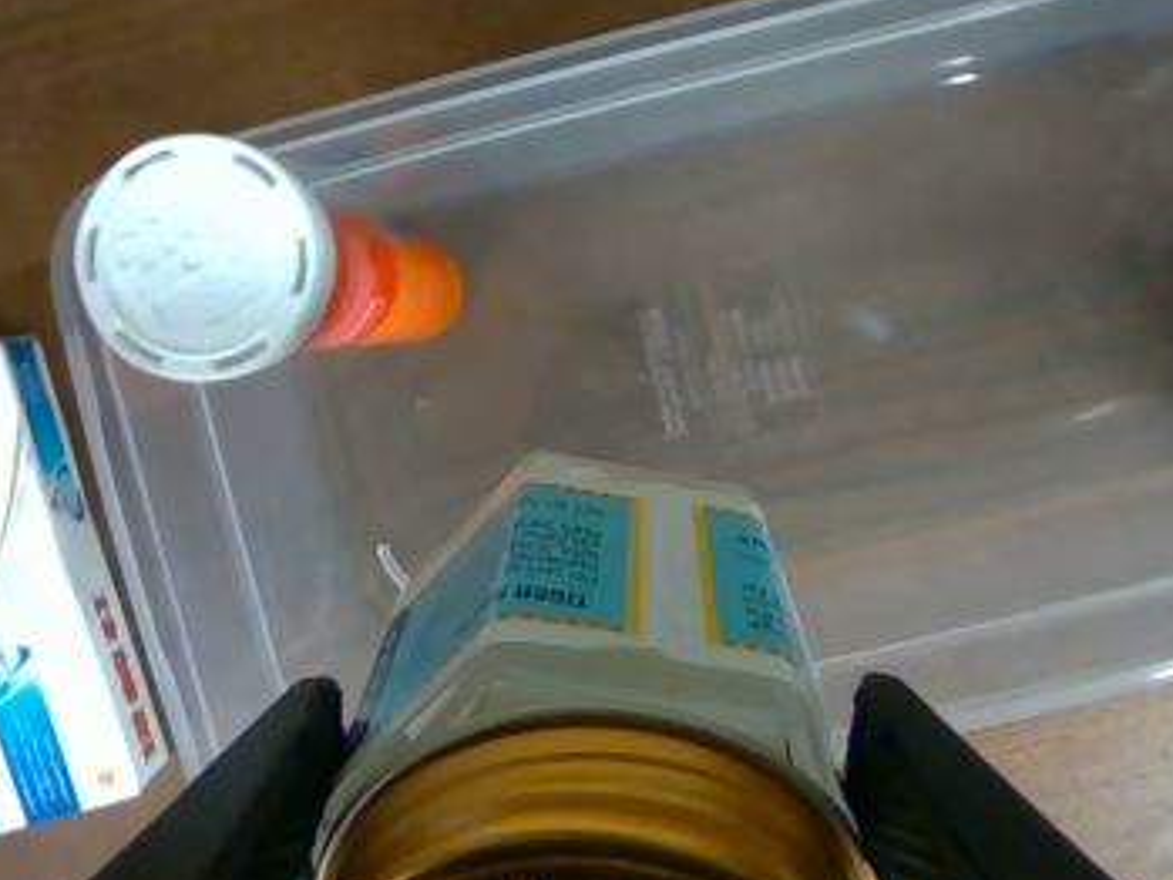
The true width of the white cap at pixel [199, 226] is 0.036 m.
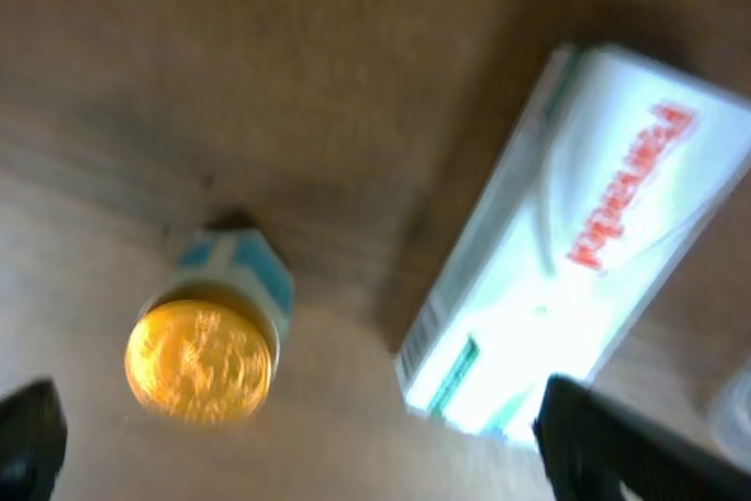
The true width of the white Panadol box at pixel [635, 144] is 0.056 m.
